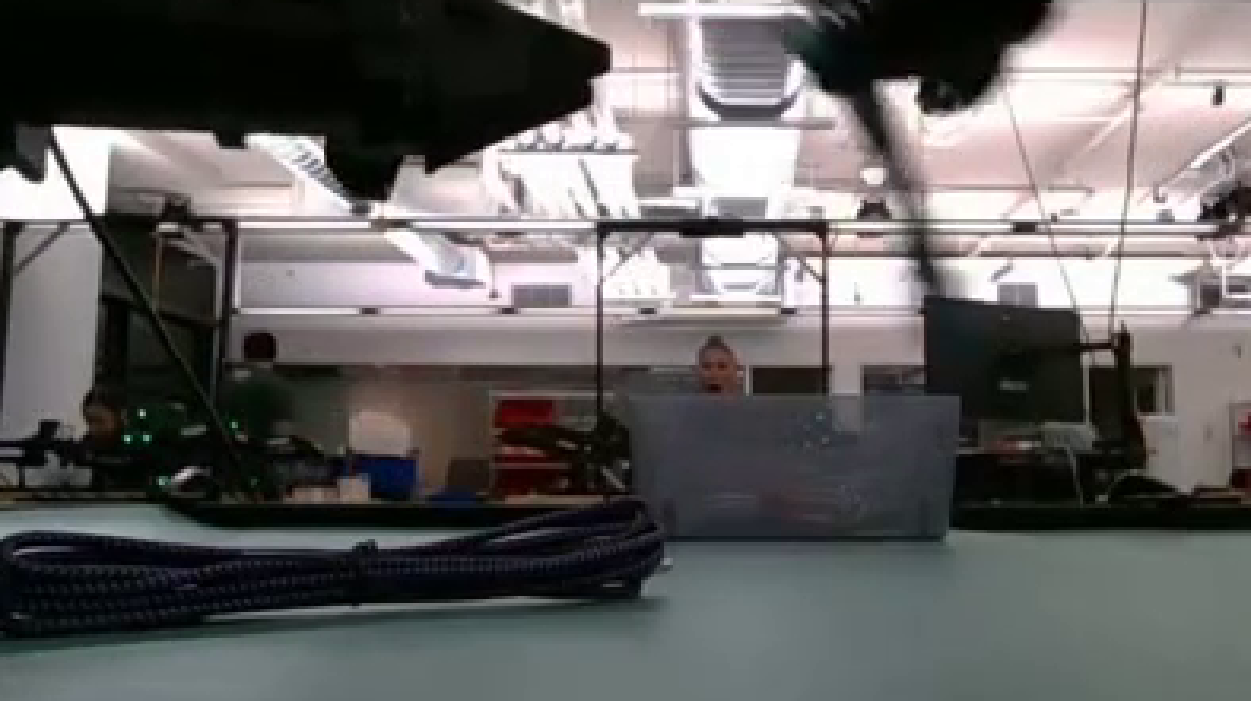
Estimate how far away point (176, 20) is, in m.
0.355
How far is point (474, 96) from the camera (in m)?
0.375
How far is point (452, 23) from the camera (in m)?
0.379
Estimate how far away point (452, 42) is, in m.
0.378
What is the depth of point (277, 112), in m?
0.376
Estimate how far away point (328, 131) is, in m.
0.390
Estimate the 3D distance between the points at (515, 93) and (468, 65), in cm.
2.1
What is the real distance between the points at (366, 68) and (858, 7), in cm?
19.4
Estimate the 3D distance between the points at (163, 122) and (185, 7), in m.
0.042
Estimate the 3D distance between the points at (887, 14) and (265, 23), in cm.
23.1
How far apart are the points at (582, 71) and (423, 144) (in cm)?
7.9
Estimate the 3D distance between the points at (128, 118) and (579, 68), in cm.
16.1
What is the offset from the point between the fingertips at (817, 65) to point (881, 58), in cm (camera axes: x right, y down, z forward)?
2.5, -0.1, -0.5
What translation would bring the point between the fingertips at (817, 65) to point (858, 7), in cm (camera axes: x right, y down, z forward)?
1.6, -2.0, -1.1
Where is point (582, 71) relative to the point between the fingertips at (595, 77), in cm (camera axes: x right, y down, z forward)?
-0.1, 0.5, -2.7
